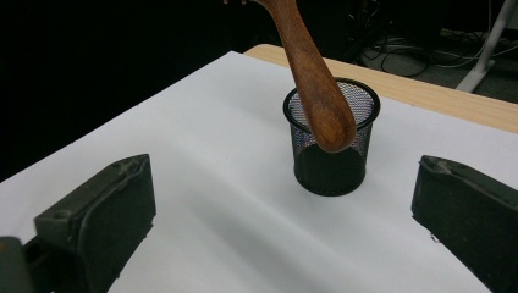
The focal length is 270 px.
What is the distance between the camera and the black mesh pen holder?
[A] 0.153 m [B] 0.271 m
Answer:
B
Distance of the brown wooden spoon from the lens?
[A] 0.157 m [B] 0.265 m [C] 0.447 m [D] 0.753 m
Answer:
A
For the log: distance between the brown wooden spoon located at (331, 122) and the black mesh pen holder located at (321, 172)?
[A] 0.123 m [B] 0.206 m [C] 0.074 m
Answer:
A
